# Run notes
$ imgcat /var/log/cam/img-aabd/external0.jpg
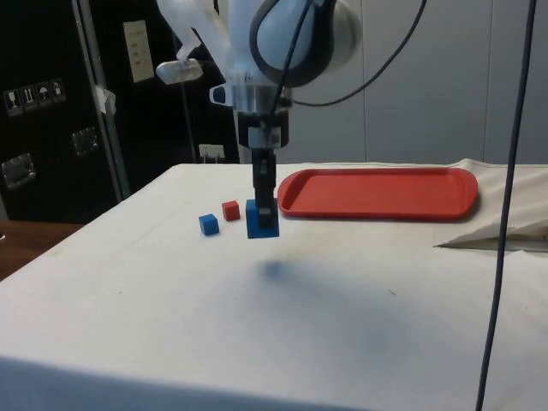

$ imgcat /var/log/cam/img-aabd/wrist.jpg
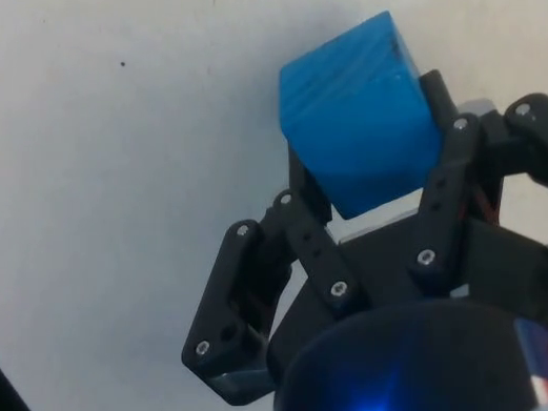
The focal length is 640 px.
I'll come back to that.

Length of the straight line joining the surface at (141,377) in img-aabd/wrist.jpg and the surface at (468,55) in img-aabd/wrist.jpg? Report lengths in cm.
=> 32.5 cm
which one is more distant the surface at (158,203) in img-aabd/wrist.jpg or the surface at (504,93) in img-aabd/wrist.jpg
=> The surface at (158,203) in img-aabd/wrist.jpg
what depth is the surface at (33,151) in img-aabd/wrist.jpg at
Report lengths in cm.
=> 36.1 cm
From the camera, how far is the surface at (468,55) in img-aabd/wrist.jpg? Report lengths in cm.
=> 31.0 cm
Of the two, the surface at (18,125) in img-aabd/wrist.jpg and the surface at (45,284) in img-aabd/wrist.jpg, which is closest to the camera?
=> The surface at (18,125) in img-aabd/wrist.jpg
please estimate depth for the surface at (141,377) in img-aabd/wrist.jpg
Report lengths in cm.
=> 47.8 cm
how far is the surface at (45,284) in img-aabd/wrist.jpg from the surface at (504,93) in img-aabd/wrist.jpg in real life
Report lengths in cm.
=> 30.4 cm
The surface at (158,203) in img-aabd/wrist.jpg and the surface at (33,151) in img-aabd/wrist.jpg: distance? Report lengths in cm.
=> 7.4 cm
